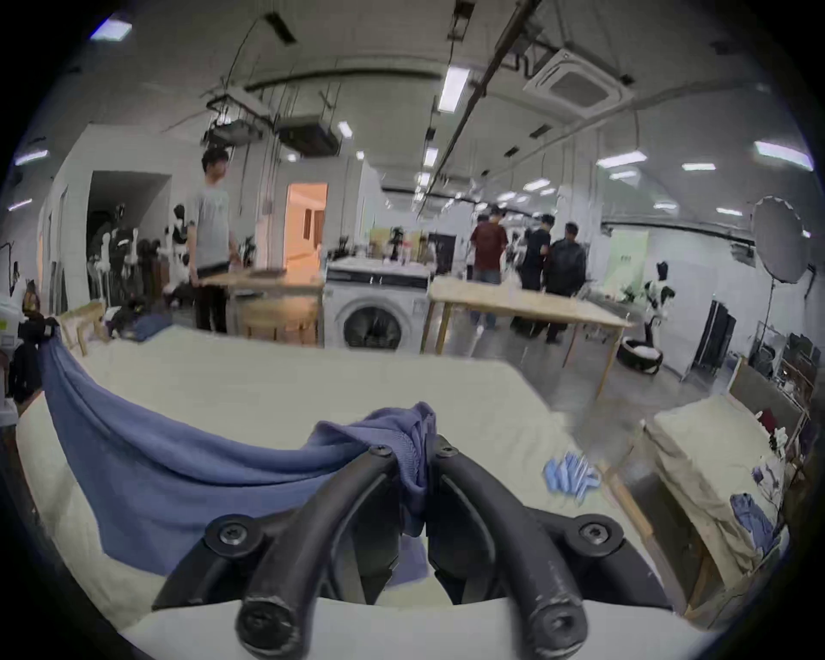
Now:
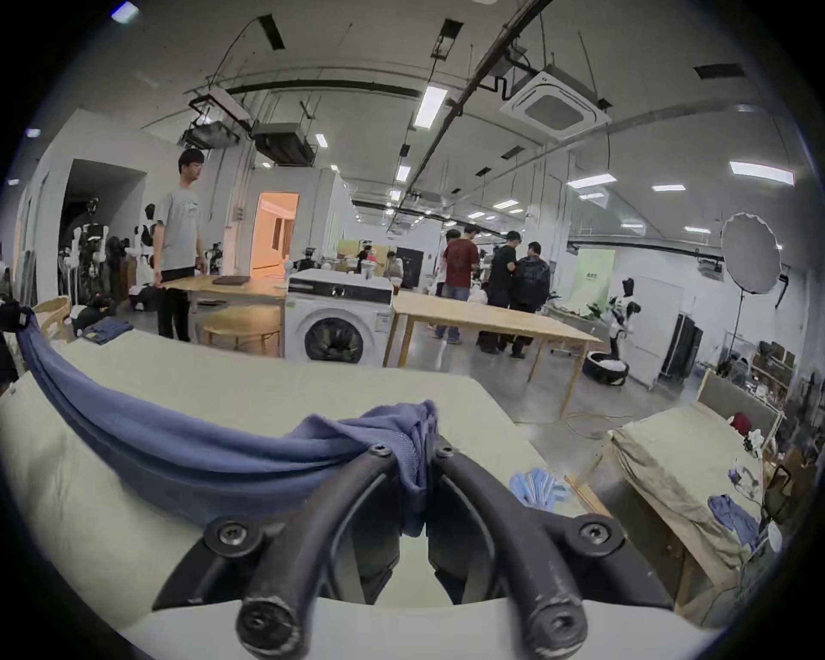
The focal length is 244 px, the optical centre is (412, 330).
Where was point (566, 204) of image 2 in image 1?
[598, 184]
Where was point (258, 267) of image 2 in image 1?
[291, 258]
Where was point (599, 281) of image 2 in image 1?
[633, 264]
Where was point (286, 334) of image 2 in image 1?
[325, 323]
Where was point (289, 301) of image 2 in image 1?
[327, 290]
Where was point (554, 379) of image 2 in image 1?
[588, 365]
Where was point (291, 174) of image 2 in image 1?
[318, 165]
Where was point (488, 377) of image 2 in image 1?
[524, 363]
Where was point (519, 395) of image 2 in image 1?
[554, 382]
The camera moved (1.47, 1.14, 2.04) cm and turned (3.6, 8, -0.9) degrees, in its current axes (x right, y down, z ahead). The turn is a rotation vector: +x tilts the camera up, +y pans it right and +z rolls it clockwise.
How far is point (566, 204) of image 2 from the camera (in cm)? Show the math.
Match in image 1: (598, 184)
Lens distortion: too large to triangulate
Depth by eye ≈ 514.0 cm
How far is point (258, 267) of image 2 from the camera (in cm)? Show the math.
Match in image 1: (291, 258)
Lens distortion: too large to triangulate
Depth by eye ≈ 570.7 cm
